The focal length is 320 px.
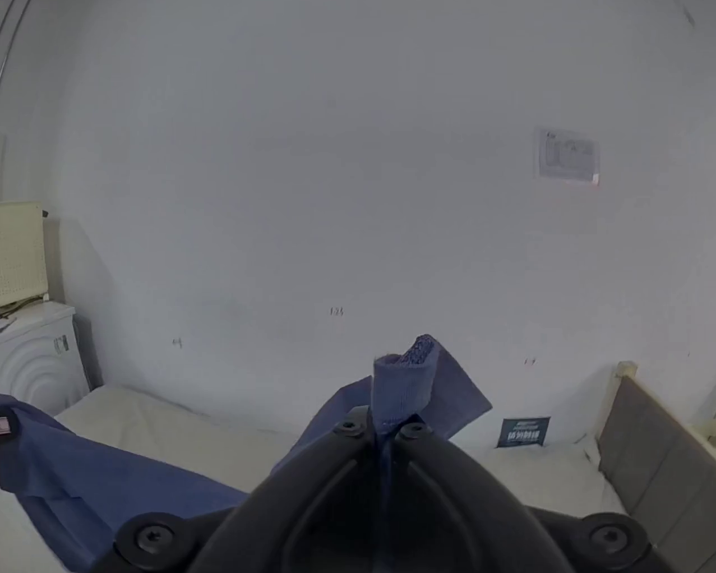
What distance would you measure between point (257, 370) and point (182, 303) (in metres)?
0.375

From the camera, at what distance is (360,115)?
835mm

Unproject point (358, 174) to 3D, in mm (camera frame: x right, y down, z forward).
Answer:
(-1, -318, 871)

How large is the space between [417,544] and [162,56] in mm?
1531

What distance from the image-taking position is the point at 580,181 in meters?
0.750

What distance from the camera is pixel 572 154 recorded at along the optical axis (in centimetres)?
73.9

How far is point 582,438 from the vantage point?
0.879 meters

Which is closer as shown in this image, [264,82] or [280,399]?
[264,82]

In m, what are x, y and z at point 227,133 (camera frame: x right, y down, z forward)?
(-0.438, -0.497, 0.918)

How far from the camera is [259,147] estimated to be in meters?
0.908

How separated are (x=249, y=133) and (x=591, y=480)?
1535mm

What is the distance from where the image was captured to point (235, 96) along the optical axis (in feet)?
2.917

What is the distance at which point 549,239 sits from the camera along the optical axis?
0.804 metres

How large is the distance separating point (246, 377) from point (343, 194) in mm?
715

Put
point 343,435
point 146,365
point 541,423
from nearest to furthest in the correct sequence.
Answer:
point 343,435, point 541,423, point 146,365

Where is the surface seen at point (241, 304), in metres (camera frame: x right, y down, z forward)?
(-0.388, 0.063, 1.024)

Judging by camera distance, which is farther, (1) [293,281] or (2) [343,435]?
(1) [293,281]

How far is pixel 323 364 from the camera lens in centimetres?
100.8

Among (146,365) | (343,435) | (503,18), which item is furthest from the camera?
(146,365)

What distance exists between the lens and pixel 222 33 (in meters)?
0.850

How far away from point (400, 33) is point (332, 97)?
29.6 centimetres

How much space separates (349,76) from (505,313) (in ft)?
2.788

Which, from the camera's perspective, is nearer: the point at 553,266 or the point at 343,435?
the point at 343,435
